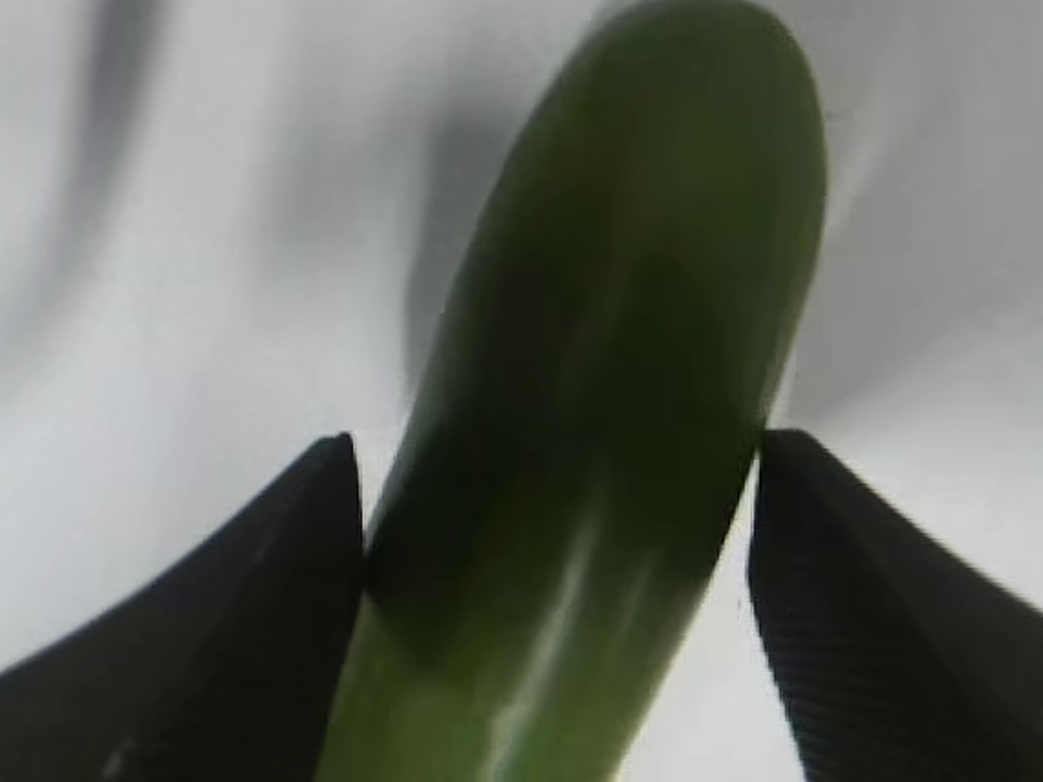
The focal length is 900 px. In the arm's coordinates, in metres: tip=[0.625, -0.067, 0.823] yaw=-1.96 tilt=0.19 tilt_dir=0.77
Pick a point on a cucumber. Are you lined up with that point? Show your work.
Cucumber: at (617, 361)
Spot straight below the gripper: (557, 497)
Error right in the picture ≈ 0.008 m
Error up in the picture ≈ 0.023 m
Picture right, in the arm's axes = (cos(yaw), sin(yaw)) = (cos(-1.96), sin(-1.96)) = (-0.379, -0.925)
Picture up, in the arm's axes = (-sin(yaw), cos(yaw)) = (0.925, -0.379)
Move = error right × picture right + error up × picture up = 0.008 × (-0.379, -0.925) + 0.023 × (0.925, -0.379) = (0.018, -0.016) m
Target = tip + move = (0.625, -0.067) + (0.018, -0.016) = (0.643, -0.083) m
Length of the move = √(0.018² + (-0.016)²) = 0.024 m
Lined up (within 0.02 m)? 0.024 ≥ 0.02, so no
